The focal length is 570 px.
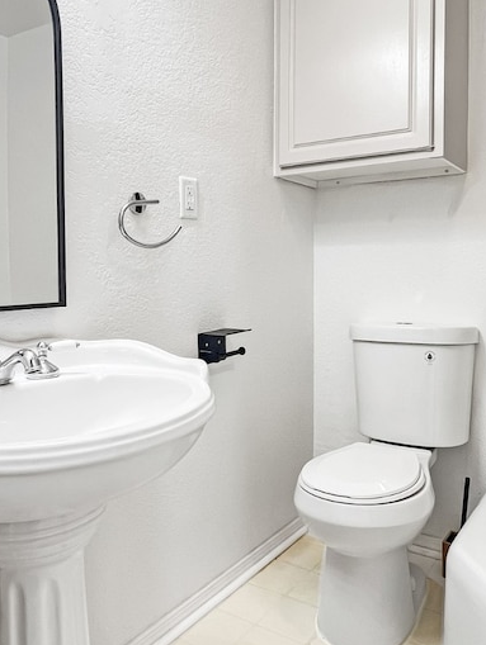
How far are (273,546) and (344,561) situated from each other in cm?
55

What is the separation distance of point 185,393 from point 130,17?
98cm

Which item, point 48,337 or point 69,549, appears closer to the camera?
point 69,549

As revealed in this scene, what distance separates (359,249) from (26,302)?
50.6 inches

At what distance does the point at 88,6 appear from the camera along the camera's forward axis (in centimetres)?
138

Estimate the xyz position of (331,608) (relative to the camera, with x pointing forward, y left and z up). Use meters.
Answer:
(1.57, -0.25, -0.81)

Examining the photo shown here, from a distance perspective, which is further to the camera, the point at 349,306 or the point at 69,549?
the point at 349,306

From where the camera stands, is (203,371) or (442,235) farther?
(442,235)

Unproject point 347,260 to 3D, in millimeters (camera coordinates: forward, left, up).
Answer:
(2176, -400, 235)

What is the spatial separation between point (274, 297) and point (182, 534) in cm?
85

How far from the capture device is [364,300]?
2.13 meters

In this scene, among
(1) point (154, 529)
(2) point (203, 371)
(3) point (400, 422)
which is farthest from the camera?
(3) point (400, 422)

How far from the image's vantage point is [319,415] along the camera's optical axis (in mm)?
2286

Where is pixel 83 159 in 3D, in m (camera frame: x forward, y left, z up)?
(1.38, 0.37, 0.38)

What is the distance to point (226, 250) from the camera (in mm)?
1806

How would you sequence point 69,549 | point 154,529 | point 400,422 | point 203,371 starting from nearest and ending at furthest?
point 69,549, point 203,371, point 154,529, point 400,422

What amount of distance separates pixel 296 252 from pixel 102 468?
58.3 inches

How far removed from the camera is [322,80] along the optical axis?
1875 mm

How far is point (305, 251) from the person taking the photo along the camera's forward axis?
220 centimetres

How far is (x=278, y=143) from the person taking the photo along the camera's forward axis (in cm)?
198

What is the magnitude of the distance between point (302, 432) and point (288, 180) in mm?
959

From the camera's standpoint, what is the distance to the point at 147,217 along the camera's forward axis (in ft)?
5.04

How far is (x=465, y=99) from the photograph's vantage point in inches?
72.7
